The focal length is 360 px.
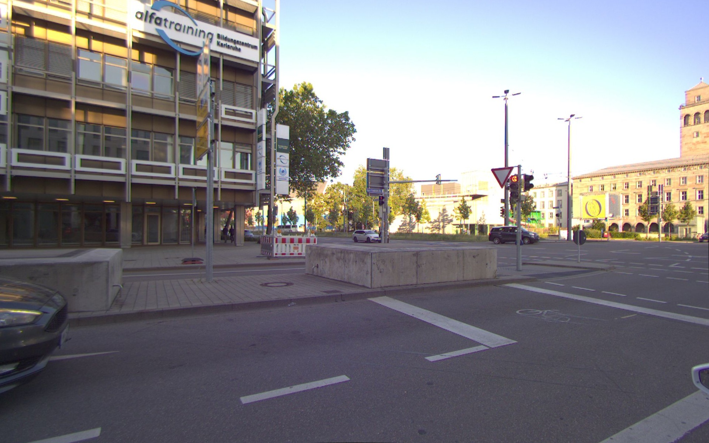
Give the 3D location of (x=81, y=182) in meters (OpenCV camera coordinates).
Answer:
(-15.52, -2.25, 20.42)

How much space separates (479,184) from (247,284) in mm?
75514

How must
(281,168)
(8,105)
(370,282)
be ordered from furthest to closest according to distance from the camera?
(281,168) > (8,105) > (370,282)

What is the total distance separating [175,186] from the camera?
22663 mm

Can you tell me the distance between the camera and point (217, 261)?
1468cm

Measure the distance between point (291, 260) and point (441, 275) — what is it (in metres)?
9.06

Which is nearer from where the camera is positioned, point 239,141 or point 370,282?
point 370,282

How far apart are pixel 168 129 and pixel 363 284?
20573 mm

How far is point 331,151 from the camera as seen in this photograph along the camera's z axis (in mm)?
35857

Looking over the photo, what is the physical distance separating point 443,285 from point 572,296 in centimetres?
258

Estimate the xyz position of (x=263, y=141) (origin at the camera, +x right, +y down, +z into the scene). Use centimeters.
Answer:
(-733, -621, 2836)

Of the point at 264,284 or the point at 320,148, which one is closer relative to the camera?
the point at 264,284

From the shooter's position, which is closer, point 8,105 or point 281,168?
point 8,105

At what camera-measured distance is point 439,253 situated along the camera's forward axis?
861 centimetres

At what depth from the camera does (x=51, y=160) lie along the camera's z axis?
19705 mm

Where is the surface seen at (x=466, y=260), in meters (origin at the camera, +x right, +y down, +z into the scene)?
(2.73, 0.87, 9.08)

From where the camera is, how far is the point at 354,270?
811 cm

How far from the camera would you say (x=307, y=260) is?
10.5 m

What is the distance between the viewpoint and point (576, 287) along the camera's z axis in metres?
8.54

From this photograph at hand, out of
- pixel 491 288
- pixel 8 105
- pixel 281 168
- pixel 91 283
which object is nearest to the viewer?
pixel 91 283

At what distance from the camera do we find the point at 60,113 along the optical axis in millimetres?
19915

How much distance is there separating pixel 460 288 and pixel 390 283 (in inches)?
63.6

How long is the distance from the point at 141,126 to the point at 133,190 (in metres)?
3.80
